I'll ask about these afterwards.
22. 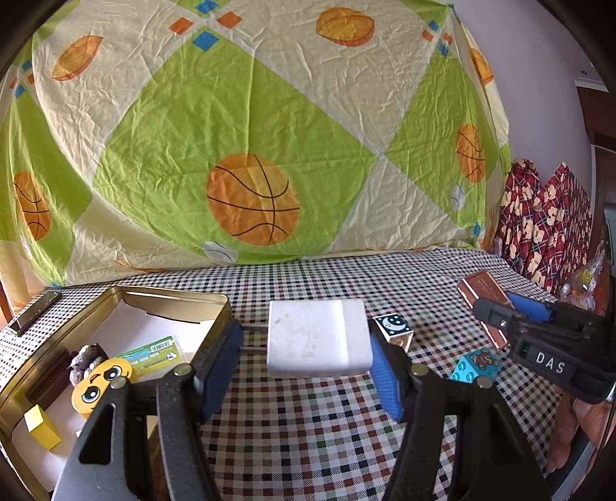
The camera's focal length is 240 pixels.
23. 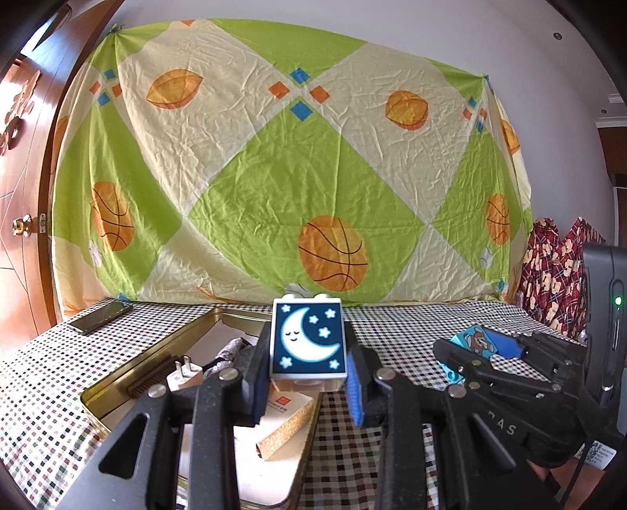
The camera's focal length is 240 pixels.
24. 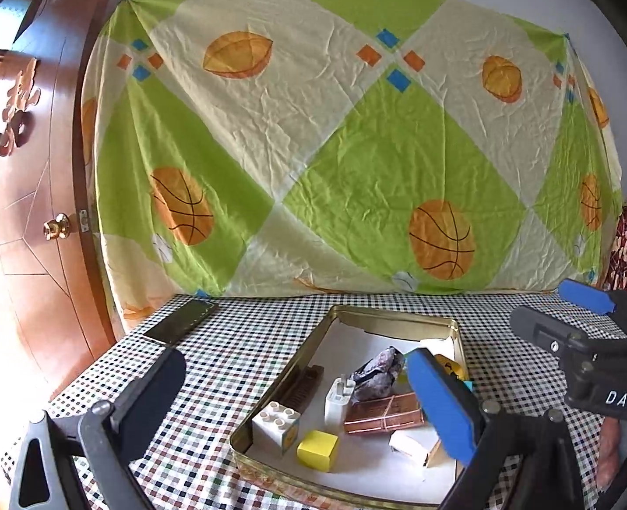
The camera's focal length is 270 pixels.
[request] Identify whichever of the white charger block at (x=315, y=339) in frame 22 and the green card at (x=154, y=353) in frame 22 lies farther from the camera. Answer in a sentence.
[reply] Ranking the white charger block at (x=315, y=339) in frame 22 and the green card at (x=154, y=353) in frame 22 by depth, the farther comes out as the green card.
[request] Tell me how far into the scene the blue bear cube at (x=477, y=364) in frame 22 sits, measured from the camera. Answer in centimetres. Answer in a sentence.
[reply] Measured from the camera, the blue bear cube at (x=477, y=364) in frame 22 is 15.6 cm away.
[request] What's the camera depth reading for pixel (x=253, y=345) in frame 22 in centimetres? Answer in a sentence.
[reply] Looking through the camera, pixel (x=253, y=345) in frame 22 is about 24.5 cm away.
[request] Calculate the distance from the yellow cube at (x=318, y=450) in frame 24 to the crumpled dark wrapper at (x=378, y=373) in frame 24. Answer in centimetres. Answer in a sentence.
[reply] In the real scene, the yellow cube at (x=318, y=450) in frame 24 and the crumpled dark wrapper at (x=378, y=373) in frame 24 are separated by 9.9 cm, point to point.
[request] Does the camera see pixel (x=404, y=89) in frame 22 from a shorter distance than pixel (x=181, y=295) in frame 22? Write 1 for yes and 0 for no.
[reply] 0
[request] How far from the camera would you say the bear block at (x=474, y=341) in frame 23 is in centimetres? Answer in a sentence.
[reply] Measured from the camera, the bear block at (x=474, y=341) in frame 23 is 14.8 cm away.
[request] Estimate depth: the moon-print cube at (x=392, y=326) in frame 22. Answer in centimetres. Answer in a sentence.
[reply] The moon-print cube at (x=392, y=326) in frame 22 has a depth from the camera of 22.6 cm.
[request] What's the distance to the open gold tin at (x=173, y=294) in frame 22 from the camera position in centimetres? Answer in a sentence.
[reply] The camera's distance to the open gold tin at (x=173, y=294) in frame 22 comes out to 25.5 cm.
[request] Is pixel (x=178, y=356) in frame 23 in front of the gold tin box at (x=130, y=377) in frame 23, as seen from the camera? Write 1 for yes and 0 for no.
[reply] 0
